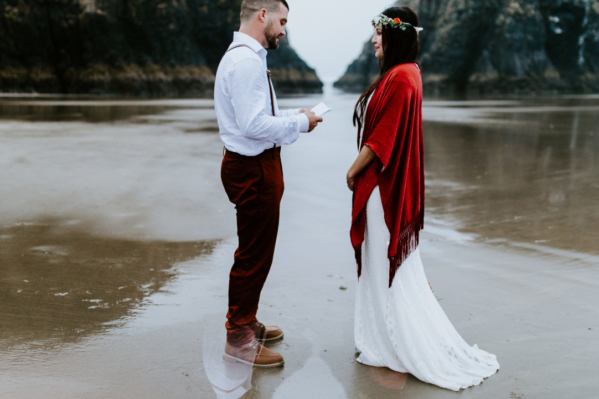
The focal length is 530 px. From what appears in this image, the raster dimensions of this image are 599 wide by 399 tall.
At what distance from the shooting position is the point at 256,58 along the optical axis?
8.24 ft

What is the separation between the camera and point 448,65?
204ft

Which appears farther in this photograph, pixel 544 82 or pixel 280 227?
pixel 544 82

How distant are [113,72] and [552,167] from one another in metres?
42.6

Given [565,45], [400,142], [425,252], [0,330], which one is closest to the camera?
[400,142]

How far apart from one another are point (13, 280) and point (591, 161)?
917 centimetres

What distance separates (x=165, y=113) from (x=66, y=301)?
19168 millimetres

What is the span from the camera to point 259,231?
2.71 meters

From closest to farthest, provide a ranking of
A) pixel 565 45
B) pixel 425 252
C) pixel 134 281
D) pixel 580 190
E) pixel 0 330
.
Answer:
pixel 0 330 < pixel 134 281 < pixel 425 252 < pixel 580 190 < pixel 565 45

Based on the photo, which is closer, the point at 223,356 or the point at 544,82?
the point at 223,356

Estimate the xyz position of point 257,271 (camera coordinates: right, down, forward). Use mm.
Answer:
(-226, 386, 2775)

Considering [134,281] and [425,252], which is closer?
[134,281]

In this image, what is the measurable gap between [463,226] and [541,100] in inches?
1345

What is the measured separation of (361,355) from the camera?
2.77 metres

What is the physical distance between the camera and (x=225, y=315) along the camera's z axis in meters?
3.36

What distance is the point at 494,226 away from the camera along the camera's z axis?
557 centimetres

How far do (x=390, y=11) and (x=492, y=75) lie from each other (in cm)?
5956

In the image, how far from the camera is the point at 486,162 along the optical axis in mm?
9587

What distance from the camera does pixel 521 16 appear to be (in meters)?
56.7

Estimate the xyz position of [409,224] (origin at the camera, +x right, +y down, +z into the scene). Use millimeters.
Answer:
(552, 129, 2647)

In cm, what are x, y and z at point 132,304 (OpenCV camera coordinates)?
(-113, 71, 349)

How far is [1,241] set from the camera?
4.71 meters

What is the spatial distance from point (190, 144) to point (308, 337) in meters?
9.17
